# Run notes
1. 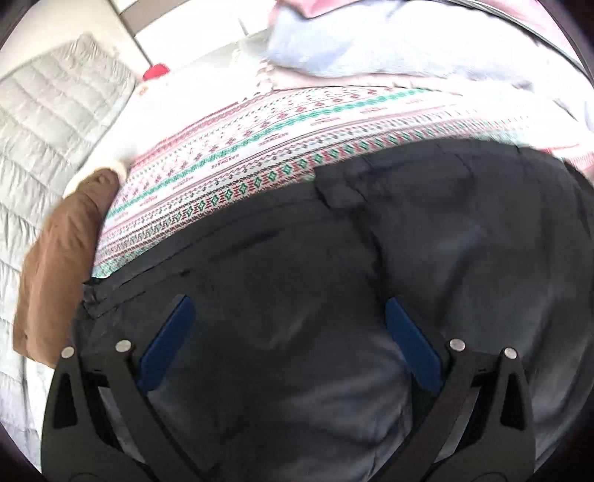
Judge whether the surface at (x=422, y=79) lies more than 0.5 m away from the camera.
no
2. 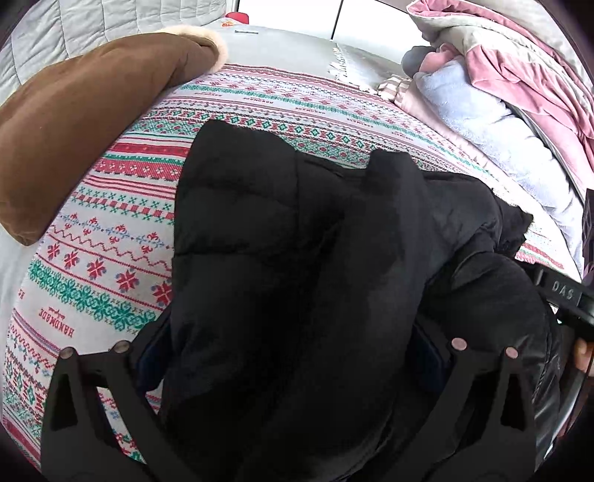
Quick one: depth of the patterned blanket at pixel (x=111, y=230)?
0.130 m
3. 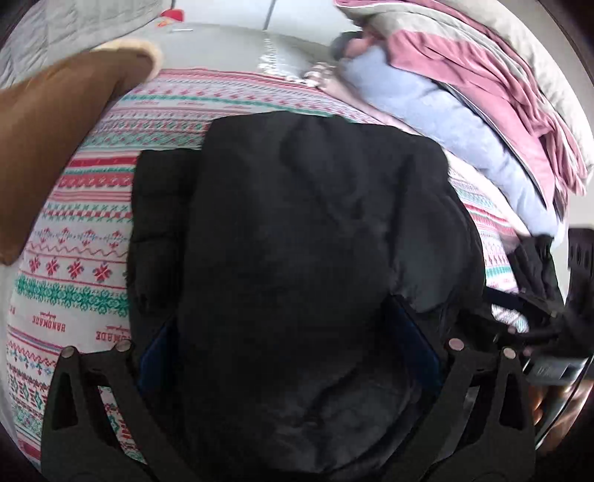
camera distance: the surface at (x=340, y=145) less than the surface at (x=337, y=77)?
yes
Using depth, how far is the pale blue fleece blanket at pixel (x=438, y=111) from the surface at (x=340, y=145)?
0.384 m
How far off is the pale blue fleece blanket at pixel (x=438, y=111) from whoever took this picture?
0.349 m
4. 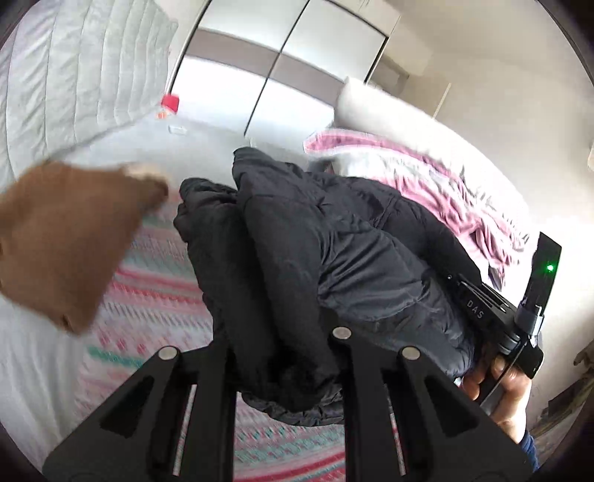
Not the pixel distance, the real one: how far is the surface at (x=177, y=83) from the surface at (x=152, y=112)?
0.941 m
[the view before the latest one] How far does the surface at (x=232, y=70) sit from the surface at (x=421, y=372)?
0.538 m
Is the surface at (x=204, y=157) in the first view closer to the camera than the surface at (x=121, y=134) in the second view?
no
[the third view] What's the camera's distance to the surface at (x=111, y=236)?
0.146 m
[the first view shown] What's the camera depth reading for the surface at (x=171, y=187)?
0.307 m
